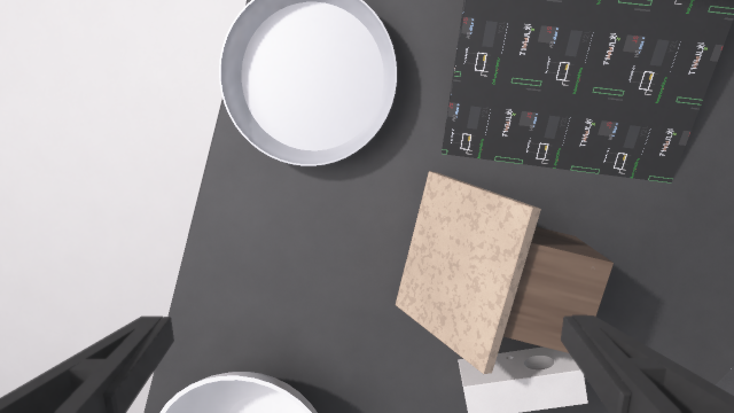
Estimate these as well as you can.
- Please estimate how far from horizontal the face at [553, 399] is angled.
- 0 degrees
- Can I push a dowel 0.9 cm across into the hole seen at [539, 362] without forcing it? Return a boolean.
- true
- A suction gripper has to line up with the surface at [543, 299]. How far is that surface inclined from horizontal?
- 0 degrees
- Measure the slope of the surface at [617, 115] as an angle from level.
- 14 degrees
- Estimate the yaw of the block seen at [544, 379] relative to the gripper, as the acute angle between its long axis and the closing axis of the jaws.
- 12 degrees
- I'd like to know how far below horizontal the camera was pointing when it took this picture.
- 79 degrees
